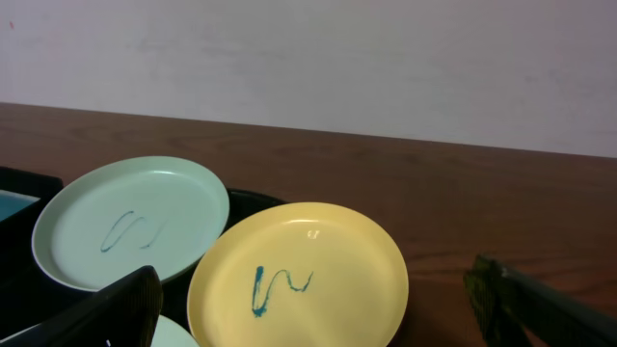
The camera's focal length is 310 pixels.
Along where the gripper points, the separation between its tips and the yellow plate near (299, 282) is 141 mm.
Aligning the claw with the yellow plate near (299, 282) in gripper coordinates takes 7 mm to the left and 134 mm down.
